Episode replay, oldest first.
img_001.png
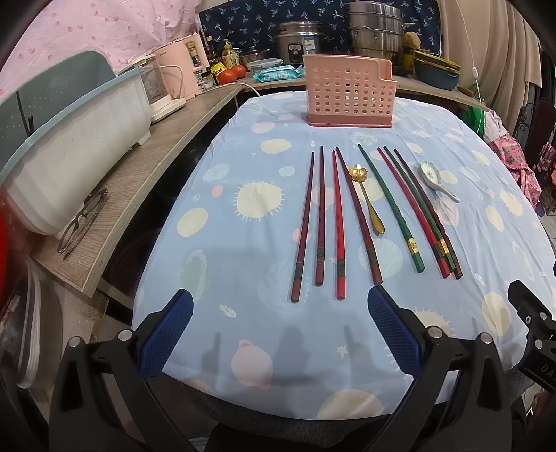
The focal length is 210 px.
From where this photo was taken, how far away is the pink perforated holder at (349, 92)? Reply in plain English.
It's 32.9 cm away.
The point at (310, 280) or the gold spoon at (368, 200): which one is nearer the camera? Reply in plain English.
Pretty sure it's the point at (310, 280).
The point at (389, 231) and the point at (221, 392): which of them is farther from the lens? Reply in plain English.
the point at (389, 231)
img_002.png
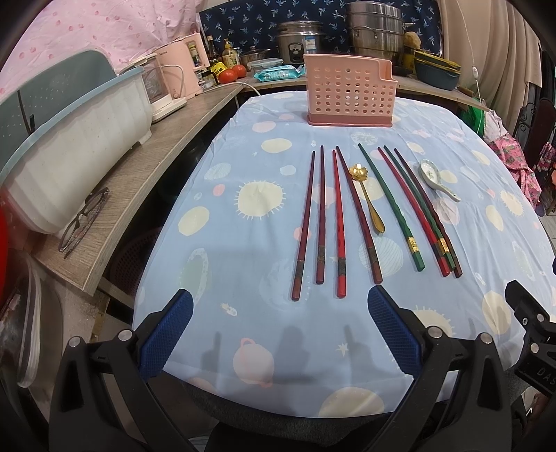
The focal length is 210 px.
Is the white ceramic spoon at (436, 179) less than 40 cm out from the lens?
Yep.
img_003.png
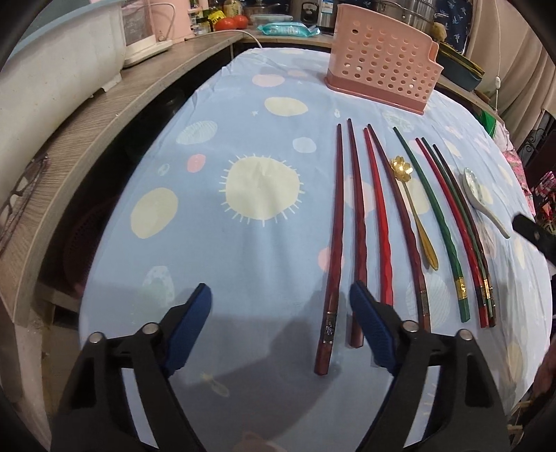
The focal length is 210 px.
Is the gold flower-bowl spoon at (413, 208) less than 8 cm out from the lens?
Nope.
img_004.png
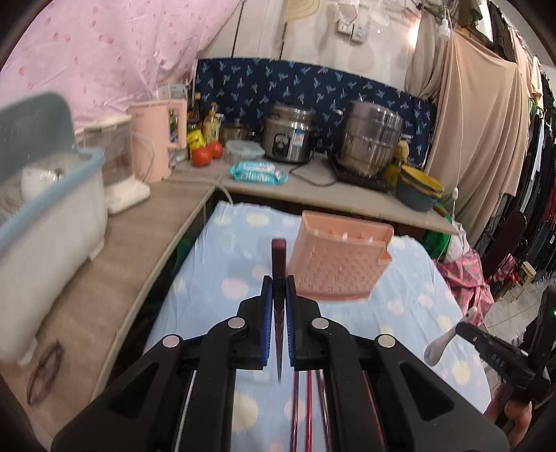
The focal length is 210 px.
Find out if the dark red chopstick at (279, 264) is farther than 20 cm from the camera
Nope.
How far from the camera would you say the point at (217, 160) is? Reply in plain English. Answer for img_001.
Depth: 35.2 cm.
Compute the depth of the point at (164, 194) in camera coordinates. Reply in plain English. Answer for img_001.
The point at (164, 194) sits about 62.8 cm away.
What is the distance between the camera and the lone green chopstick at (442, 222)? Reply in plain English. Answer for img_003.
Around 15.8 cm.
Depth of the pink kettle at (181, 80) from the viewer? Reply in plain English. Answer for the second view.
Depth: 55.2 cm.
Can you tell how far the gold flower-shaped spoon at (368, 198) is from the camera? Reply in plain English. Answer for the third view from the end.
25.2 cm.
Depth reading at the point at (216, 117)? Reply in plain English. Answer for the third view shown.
Roughly 21.9 cm.
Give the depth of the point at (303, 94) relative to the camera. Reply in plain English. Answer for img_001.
Roughly 54.3 cm from the viewpoint.
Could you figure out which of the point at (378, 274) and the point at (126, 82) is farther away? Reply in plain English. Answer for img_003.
The point at (126, 82).
